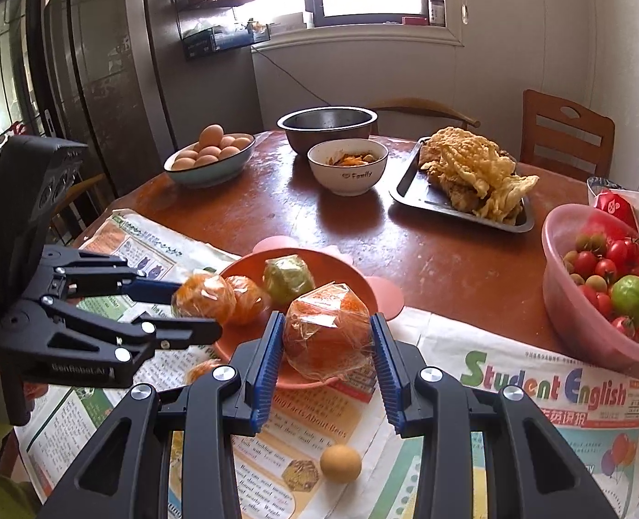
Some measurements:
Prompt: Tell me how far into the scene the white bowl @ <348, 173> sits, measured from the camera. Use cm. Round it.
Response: 34 centimetres

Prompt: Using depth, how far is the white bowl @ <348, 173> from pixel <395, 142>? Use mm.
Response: 282 millimetres

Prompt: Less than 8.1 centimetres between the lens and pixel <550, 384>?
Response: No

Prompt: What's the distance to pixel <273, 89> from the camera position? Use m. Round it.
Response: 1.11 metres

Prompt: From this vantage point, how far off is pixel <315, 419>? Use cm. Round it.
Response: 18 centimetres

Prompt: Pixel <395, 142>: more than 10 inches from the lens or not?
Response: Yes

